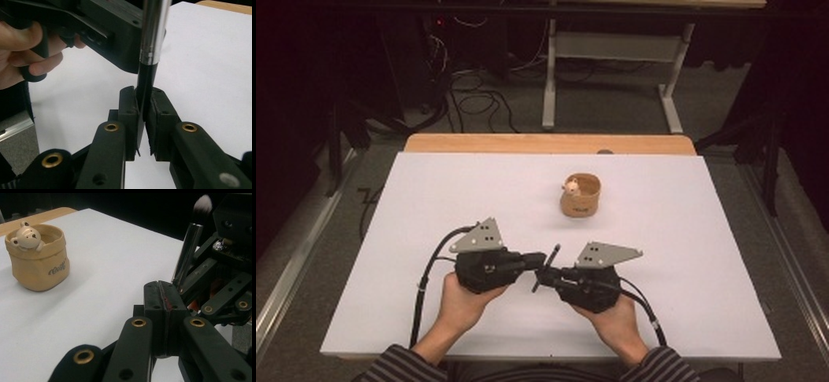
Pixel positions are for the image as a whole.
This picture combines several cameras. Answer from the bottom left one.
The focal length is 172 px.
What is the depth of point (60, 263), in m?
0.272
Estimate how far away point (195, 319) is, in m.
0.074
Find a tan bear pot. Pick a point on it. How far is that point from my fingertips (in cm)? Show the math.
Where the fingertips would meet: pixel (156, 298), depth ≈ 11.4 cm
Tan bear pot: pixel (39, 257), depth ≈ 23.7 cm
Forward = object depth − fingertip depth = 23.7 − 11.4 = 12.3 cm
Right of the fingertips ≈ -15.2 cm
Down from the fingertips ≈ -4.9 cm
Total distance = √(forward² + right² + down²) = √(12.3² + (-15.2)² + (-4.9)²) = 20.2 cm
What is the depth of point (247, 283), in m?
0.127
